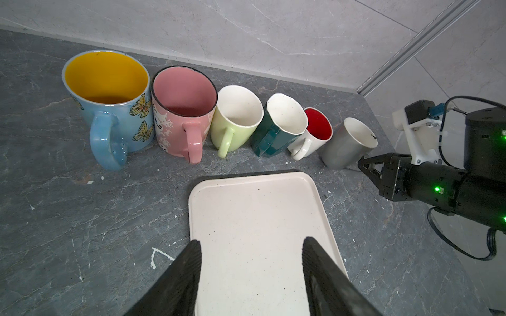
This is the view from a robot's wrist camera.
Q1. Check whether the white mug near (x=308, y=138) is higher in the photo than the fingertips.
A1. Yep.

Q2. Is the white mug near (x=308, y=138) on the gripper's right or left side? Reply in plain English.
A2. Relative to the gripper, the white mug near (x=308, y=138) is on the right.

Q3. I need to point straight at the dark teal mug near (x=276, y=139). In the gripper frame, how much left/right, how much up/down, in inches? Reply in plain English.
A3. Aligning the claw with the dark teal mug near (x=276, y=139) in the end effector's frame takes 1.8 inches right and 1.5 inches down.

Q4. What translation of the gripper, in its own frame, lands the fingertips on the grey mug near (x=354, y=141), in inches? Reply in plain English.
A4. In the end effector's own frame, reaching the grey mug near (x=354, y=141) takes a move of 8.1 inches right, 2.2 inches down and 10.3 inches forward.

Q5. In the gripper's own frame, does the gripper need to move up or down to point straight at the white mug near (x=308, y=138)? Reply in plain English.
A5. In gripper coordinates, the vertical direction toward the white mug near (x=308, y=138) is down.

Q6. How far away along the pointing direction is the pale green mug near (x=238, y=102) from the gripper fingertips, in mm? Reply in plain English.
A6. For the fingertips to be even with the pale green mug near (x=238, y=102), the arm must advance 264 millimeters.

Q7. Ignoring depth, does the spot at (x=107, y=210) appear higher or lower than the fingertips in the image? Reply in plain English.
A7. The spot at (x=107, y=210) is higher in the image.

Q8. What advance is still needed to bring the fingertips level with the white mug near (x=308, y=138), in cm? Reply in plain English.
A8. The forward distance from the fingertips along the tool axis to the white mug near (x=308, y=138) is 27.8 centimeters.

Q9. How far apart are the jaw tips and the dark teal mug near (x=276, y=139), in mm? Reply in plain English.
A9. Measured at the fingertips, my distance to the dark teal mug near (x=276, y=139) is 234 millimeters.

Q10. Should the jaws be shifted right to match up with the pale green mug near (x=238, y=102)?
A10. nope

